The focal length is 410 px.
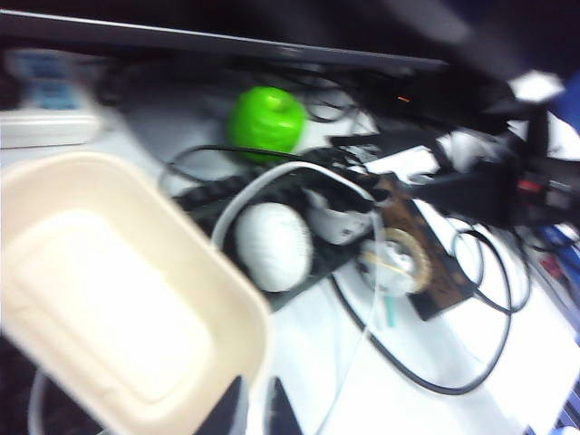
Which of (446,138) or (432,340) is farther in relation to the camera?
(446,138)

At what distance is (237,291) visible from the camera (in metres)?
0.277

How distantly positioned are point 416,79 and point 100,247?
527 millimetres

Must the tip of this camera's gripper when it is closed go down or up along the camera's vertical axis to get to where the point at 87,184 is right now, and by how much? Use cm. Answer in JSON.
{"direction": "up", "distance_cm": 6.0}

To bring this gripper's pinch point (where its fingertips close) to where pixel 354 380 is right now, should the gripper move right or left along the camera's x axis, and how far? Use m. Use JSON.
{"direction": "right", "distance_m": 0.062}

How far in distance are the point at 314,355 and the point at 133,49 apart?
0.388 meters

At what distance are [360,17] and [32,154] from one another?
0.326 metres

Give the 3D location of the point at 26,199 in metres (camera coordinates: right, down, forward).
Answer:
(-0.157, -0.011, 0.239)

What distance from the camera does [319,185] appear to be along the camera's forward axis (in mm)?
425

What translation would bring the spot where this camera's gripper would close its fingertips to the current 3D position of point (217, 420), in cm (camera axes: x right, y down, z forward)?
(-0.6, 0.1, -1.6)

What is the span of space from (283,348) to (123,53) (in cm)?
37.0

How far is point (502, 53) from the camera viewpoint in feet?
2.055

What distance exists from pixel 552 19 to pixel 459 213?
43.0cm

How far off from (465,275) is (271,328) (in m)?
0.301

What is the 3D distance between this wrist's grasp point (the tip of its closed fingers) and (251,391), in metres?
0.172

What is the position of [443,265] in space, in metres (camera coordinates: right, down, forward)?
(0.172, 0.056, 0.486)

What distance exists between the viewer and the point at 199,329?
11.39 inches

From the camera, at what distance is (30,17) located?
243 mm

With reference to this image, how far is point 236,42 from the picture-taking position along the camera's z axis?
345 millimetres

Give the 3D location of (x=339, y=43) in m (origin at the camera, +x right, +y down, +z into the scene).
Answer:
(0.043, -0.180, 0.426)

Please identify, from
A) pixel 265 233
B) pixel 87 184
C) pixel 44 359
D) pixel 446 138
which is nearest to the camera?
pixel 44 359

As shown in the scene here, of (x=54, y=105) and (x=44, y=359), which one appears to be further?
(x=54, y=105)

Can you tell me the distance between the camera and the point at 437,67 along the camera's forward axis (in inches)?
23.46

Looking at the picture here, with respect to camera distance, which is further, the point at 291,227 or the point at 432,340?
the point at 432,340

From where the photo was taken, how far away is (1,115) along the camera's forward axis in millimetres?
323

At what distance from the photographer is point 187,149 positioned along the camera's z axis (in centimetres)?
42.9

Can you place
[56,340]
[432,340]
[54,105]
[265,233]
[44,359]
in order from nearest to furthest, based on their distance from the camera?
[44,359] → [56,340] → [265,233] → [54,105] → [432,340]
